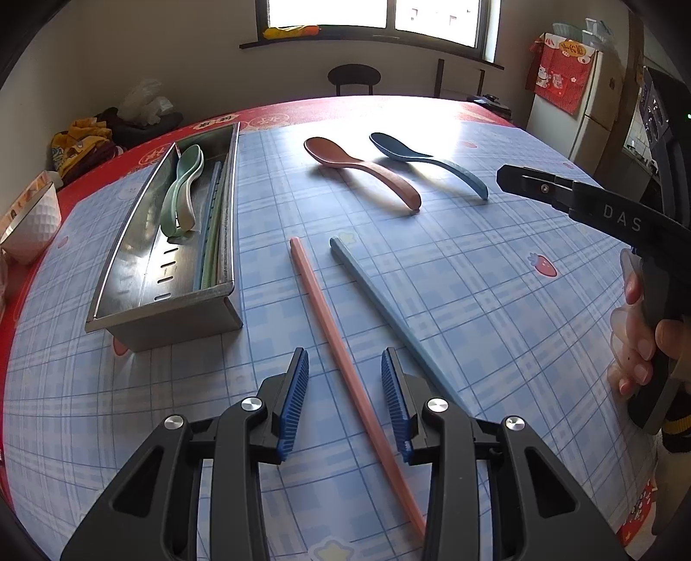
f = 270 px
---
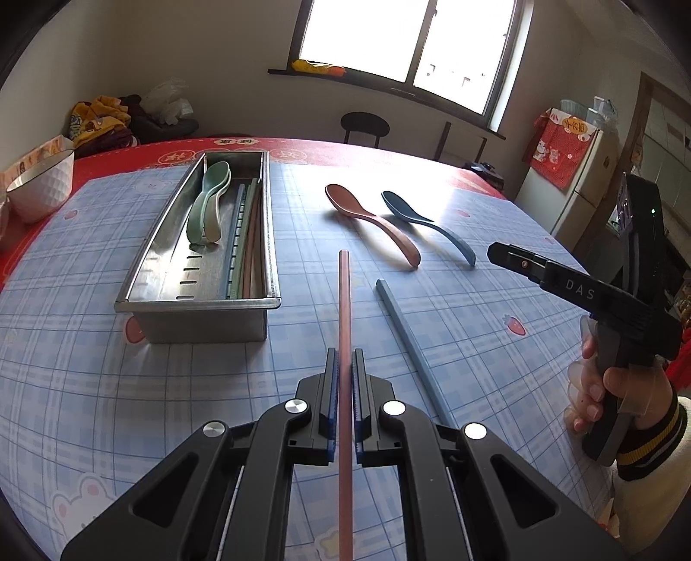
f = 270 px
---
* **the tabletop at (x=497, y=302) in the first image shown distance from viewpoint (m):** 0.15
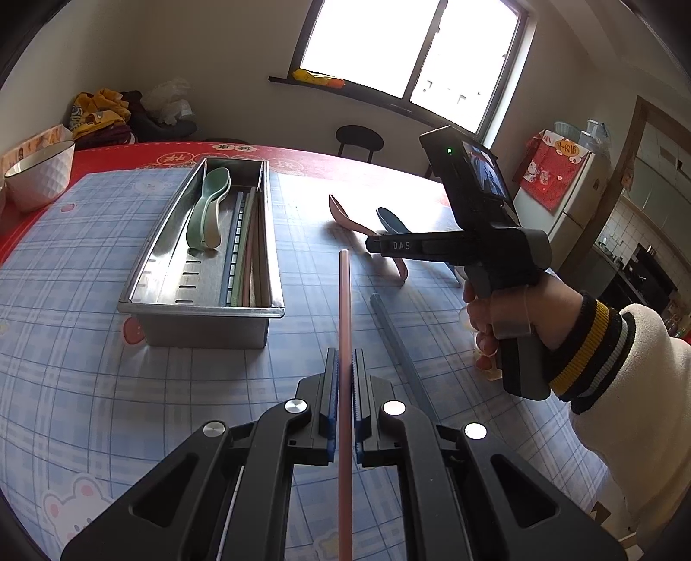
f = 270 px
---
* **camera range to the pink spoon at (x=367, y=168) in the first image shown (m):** 0.22
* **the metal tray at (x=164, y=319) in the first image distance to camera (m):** 0.11
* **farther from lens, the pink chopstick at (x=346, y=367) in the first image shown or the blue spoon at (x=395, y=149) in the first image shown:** blue spoon
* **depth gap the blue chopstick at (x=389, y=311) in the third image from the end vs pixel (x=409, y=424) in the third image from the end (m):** 0.07
